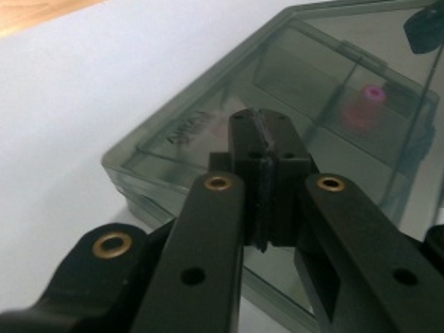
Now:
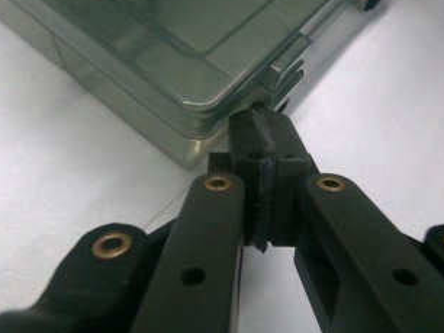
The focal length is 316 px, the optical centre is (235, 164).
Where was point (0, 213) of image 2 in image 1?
out of view
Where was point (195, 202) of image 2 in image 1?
on the gripper
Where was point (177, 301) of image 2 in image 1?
on the gripper
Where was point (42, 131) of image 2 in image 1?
hidden
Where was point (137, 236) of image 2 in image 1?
on the gripper
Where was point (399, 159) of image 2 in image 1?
out of view
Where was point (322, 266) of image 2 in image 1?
on the gripper
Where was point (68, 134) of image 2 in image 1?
hidden
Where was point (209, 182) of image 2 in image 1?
on the gripper
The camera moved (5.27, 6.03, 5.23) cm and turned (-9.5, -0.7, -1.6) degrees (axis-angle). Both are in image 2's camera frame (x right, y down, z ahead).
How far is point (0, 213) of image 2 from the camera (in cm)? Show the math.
In image 1: out of view, so can't triangulate
Depth ≈ 10.3 cm
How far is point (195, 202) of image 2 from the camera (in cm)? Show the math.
In image 1: it moves with the camera, so can't triangulate
Depth ≈ 7.4 cm
